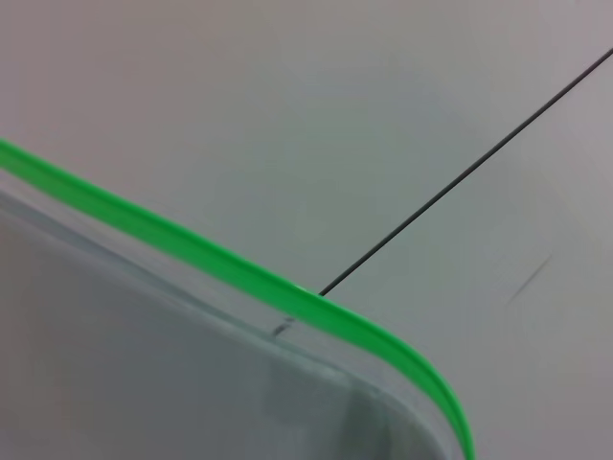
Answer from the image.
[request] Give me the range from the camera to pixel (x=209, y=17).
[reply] About 448 mm.
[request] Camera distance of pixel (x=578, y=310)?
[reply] About 408 mm.
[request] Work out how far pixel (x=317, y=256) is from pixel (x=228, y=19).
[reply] About 199 mm.
